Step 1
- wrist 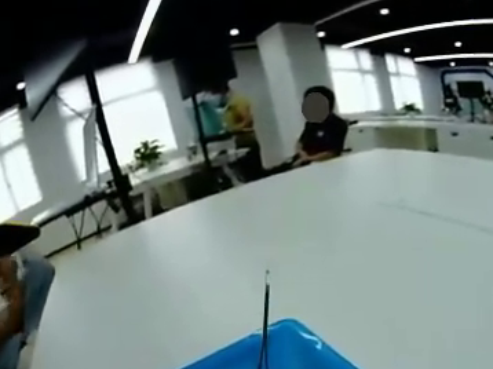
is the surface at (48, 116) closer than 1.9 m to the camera No
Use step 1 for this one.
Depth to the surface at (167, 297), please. Roughly 0.31 m
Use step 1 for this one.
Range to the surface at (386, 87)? Roughly 5.46 m
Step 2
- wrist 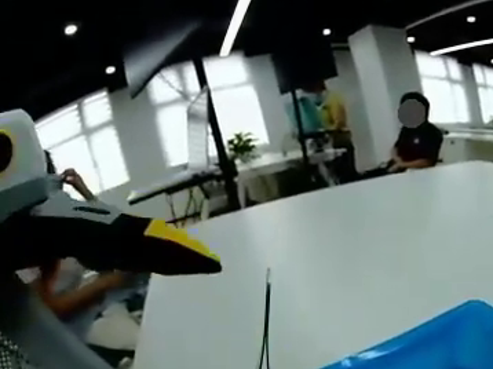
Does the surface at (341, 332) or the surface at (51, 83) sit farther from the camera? The surface at (51, 83)
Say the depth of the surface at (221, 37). Roughly 3.88 m
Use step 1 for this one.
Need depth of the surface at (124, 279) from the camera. Roughly 0.39 m
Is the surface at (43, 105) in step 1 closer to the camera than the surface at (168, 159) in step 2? Yes
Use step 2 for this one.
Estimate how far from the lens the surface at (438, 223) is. Roughly 0.38 m
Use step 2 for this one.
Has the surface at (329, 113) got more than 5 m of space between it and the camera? No
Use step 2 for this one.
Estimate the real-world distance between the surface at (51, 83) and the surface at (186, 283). Roughly 4.31 m
